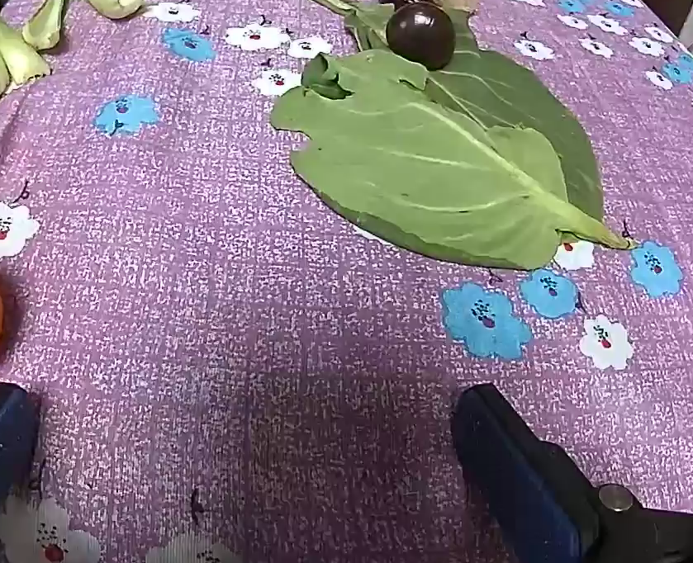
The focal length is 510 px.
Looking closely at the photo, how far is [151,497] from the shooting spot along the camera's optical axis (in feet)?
0.321

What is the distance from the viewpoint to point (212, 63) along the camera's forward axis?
0.590 ft

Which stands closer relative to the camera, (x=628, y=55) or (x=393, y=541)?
(x=393, y=541)

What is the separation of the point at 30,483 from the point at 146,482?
0.091 feet

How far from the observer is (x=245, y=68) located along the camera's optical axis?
0.594ft

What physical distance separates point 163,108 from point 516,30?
18.8 centimetres

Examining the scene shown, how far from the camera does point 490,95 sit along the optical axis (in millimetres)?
188

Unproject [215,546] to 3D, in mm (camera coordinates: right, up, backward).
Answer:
(-25, -57, -95)

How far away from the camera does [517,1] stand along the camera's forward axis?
25.8 cm

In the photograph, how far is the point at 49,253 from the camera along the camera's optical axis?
0.406ft

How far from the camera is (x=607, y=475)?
0.117 meters

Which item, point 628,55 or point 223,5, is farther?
point 628,55

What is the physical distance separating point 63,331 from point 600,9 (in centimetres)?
34.8

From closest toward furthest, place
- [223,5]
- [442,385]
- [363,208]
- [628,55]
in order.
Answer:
[442,385] → [363,208] → [223,5] → [628,55]

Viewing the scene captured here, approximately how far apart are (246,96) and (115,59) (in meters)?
0.058

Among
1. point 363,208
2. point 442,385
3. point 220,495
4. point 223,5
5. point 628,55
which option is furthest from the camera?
point 628,55

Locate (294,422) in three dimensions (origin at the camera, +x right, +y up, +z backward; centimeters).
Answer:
(-1.1, -3.2, -11.4)

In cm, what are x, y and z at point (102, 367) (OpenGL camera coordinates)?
(-5.8, -2.2, -11.1)

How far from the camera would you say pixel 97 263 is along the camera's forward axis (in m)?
0.125

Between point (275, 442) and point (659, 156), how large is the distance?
20.1cm

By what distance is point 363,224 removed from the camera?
14.6 cm

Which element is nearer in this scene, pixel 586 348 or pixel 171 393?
pixel 171 393

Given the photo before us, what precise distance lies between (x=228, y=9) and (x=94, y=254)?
0.144m
